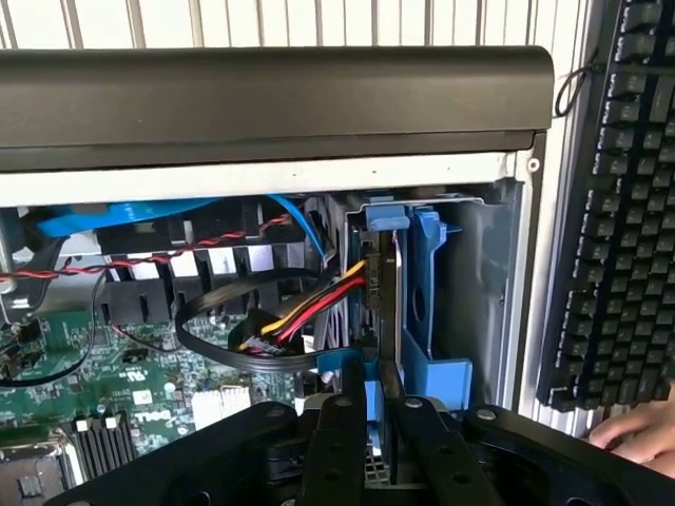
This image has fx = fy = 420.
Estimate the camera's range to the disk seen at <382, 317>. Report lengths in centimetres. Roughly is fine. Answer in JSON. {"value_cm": 19}
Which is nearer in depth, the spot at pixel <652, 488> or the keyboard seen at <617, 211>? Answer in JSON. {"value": "spot at pixel <652, 488>"}
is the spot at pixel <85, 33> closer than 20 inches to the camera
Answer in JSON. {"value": true}
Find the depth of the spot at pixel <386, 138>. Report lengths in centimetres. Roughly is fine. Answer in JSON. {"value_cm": 15}
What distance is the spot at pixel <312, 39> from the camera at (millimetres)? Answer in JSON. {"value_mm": 295}
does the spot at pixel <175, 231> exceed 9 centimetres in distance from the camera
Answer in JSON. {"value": true}
